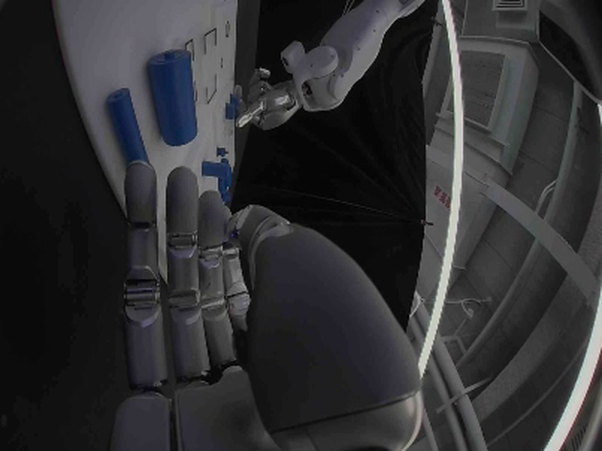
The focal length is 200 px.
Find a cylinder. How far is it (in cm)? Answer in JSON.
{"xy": [172, 94], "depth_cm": 12.4}
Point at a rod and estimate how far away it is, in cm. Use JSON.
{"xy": [124, 126], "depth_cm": 8.6}
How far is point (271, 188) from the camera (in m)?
0.970
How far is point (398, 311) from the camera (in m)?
1.118
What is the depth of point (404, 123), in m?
1.045
